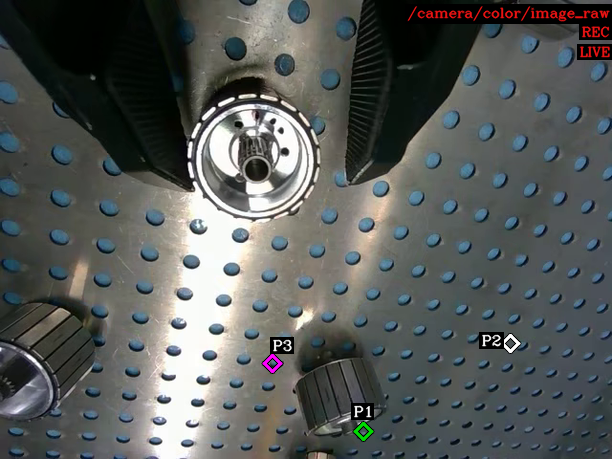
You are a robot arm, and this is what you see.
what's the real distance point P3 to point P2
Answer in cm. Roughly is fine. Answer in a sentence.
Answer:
Measured point to point, point P3 and point P2 are 12 cm apart.
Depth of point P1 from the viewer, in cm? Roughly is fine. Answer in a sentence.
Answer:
The range from the camera to point P1 is 21 cm.
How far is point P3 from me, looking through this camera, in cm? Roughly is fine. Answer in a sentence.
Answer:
The z-distance from the camera to point P3 is 18 cm.
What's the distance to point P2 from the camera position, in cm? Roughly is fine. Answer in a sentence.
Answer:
Point P2 is at a depth of 19 cm.
